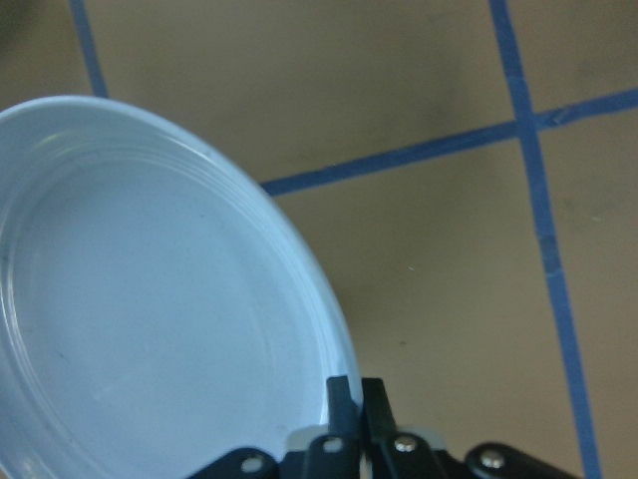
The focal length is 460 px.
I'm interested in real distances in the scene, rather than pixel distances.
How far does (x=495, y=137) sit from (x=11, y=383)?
0.273m

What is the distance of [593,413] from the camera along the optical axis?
0.268 metres

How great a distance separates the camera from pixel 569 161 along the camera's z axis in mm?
254

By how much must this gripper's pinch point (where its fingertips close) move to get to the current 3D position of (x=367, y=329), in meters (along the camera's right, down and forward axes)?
(0.015, -0.002, 0.126)

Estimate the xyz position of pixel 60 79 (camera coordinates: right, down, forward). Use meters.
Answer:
(-0.172, -0.102, 0.298)

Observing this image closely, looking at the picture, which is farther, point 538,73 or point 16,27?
point 16,27

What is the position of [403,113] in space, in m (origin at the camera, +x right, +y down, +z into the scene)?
(0.045, -0.071, 0.266)

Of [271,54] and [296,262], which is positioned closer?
[296,262]

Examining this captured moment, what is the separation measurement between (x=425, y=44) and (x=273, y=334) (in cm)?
18.3

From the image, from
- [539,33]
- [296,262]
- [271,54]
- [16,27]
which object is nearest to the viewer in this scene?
[296,262]

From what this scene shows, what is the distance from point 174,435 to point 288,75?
20.1cm

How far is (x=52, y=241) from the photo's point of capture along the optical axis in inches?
7.79

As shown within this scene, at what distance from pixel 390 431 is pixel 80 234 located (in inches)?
5.94

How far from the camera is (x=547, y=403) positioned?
10.71 inches

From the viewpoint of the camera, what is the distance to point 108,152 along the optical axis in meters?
0.178

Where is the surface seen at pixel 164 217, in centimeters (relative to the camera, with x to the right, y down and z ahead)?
(-6.4, -0.8, 18.6)

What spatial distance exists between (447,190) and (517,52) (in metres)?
0.083

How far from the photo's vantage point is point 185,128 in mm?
288

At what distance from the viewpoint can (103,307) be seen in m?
0.201

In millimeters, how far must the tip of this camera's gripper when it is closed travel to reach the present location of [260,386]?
44

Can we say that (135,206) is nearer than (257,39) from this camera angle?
Yes

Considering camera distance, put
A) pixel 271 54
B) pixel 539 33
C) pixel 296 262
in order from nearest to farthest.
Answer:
pixel 296 262
pixel 539 33
pixel 271 54

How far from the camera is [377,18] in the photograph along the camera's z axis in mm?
261

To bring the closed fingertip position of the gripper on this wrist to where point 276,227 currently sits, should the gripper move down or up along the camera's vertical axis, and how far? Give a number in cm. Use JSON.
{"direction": "up", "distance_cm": 6.3}

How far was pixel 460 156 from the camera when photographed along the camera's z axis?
264 millimetres

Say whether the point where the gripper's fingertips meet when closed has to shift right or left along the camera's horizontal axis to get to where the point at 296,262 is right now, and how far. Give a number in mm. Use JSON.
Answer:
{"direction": "left", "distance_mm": 21}
